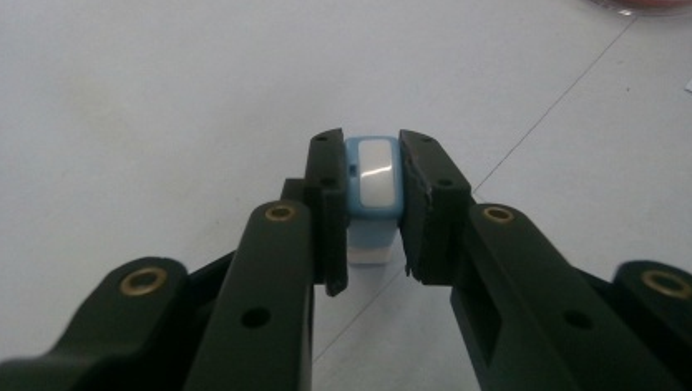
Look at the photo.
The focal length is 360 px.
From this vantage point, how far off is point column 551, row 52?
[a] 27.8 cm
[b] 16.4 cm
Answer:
b
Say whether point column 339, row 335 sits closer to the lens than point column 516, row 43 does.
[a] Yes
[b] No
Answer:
a
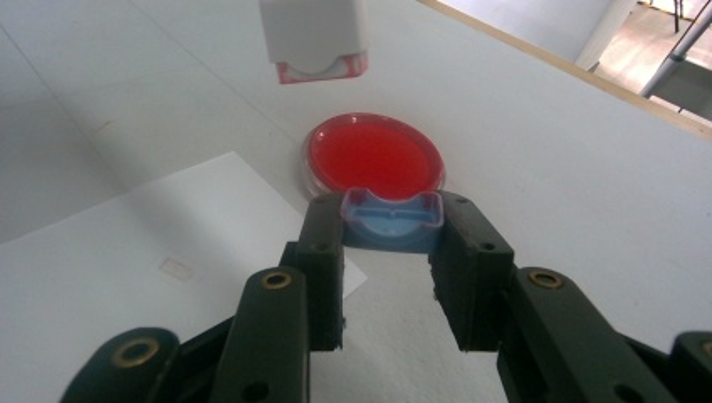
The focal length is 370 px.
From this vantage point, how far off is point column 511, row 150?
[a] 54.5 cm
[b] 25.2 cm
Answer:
b
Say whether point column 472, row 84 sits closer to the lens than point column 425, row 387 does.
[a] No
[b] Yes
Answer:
a
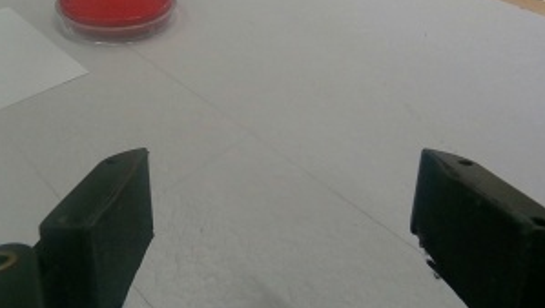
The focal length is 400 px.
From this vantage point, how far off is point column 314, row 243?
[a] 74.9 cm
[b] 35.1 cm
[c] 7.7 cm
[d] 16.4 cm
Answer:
d
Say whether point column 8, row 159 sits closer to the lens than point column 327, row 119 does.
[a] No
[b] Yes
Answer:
b
